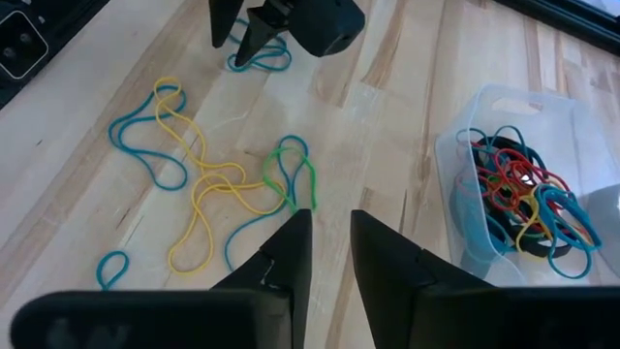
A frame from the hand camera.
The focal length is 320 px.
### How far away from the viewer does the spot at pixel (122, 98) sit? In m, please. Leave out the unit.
0.290

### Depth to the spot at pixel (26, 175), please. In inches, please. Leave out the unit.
9.6

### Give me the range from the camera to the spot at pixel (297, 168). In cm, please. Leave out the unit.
30.3

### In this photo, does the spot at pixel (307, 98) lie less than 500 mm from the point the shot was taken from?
yep

